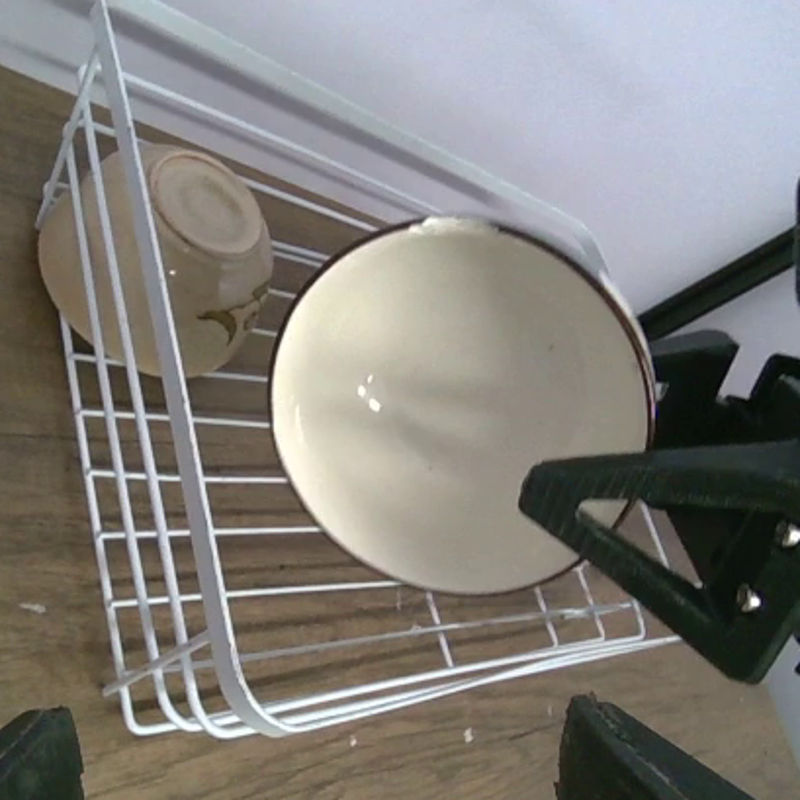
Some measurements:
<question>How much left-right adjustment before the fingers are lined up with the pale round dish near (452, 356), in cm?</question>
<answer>4.0 centimetres to the right.</answer>
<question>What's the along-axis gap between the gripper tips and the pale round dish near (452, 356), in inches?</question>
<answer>5.9 inches.</answer>
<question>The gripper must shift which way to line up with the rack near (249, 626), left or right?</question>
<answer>Left.</answer>
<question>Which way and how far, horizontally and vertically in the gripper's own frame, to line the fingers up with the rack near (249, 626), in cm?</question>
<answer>3.3 centimetres to the left; 15.2 centimetres down.</answer>
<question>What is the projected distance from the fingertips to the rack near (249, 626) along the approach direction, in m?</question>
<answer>0.234 metres.</answer>
